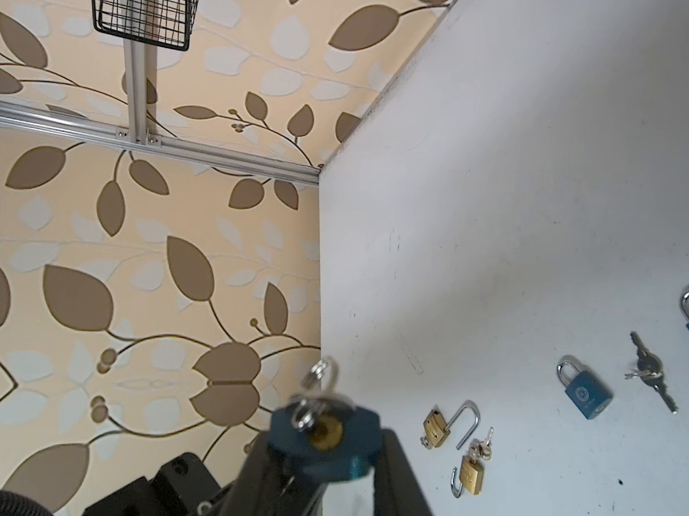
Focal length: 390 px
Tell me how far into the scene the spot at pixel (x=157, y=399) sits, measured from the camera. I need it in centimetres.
73.9 cm
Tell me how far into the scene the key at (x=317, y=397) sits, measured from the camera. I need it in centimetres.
9.5 cm
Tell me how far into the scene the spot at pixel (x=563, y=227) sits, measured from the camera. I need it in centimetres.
35.3 cm
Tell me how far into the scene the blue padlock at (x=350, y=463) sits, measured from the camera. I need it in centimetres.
8.4 cm
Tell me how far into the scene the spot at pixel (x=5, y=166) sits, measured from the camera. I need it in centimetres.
72.0 cm
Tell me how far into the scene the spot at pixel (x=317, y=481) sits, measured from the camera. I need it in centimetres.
8.4 cm
